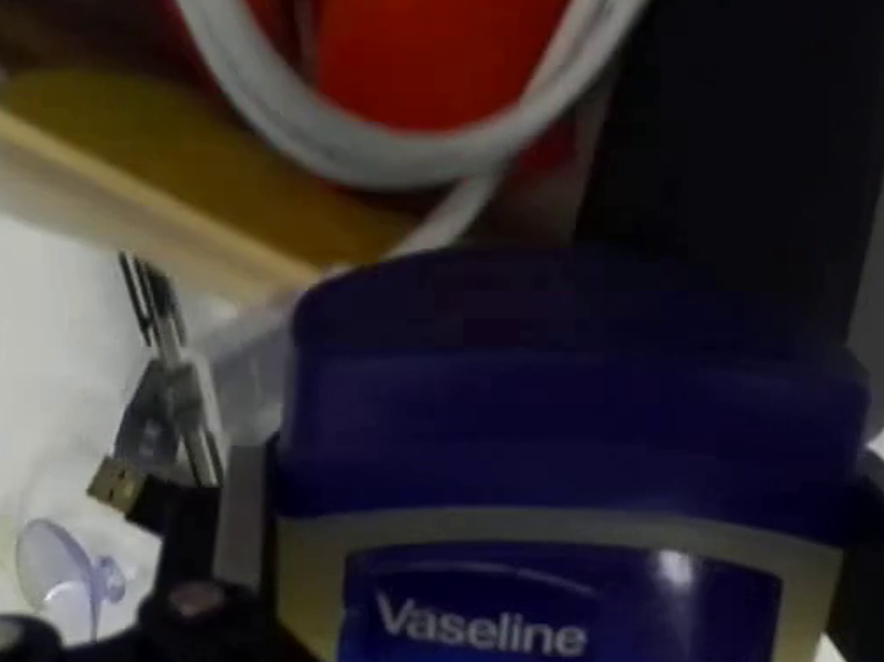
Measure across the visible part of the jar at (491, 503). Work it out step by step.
Physical size ≈ 7.0 cm
Endpoints: (272, 467), (838, 560)
Size in pixels = √((838 - 272)² + (560 - 467)²) = 574 px
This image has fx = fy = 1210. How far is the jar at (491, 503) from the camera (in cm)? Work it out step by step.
Distance from the camera = focal length × physical size / size in pixels = 1210 × 7.0 / 574 = 14.8 cm
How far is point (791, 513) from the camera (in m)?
0.14
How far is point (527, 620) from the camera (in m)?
0.14
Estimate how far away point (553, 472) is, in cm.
14.1
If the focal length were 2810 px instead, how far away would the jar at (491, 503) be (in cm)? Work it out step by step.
Distance from the camera = focal length × physical size / size in pixels = 2810 × 7.0 / 574 = 34.3 cm
